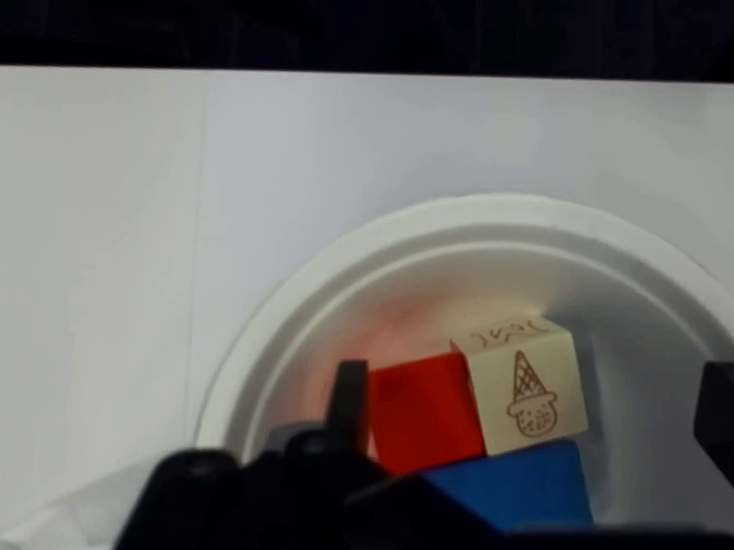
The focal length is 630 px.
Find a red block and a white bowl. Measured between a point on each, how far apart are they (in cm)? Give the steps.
Red block: at (425, 424), depth ≈ 18.4 cm
White bowl: at (494, 207), depth ≈ 17.4 cm
Difference across the image ≈ 6.4 cm
Depth difference = 18.4 - 17.4 = 1.0 cm
Distance = √(difference across the image² + depth difference²) = √(6.4² + 1.0²) = 6.5 cm
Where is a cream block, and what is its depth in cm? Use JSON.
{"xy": [533, 393], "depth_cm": 18.2}
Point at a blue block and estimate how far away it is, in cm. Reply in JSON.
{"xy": [520, 487], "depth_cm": 18.0}
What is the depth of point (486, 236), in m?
0.178
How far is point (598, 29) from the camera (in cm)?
101.5
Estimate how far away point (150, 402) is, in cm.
22.3
